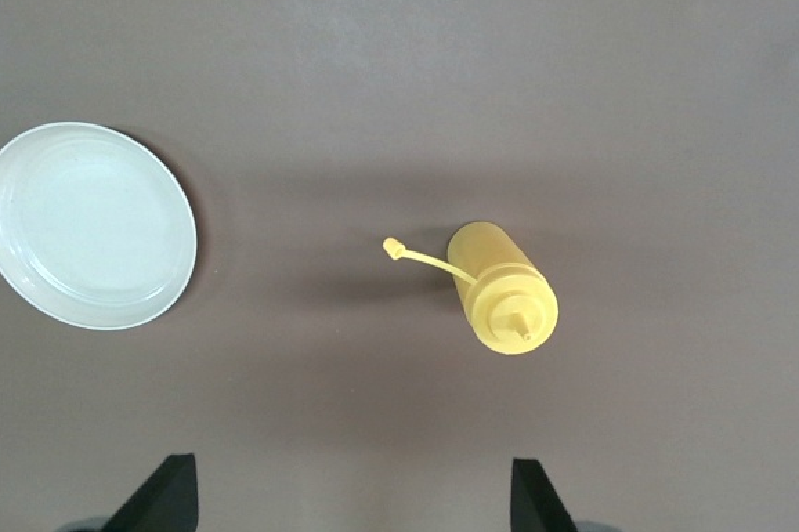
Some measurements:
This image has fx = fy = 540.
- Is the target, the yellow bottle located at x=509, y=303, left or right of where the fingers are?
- Right
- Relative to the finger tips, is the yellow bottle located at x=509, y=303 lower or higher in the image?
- Higher
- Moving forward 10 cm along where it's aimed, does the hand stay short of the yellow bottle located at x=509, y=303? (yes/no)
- Yes
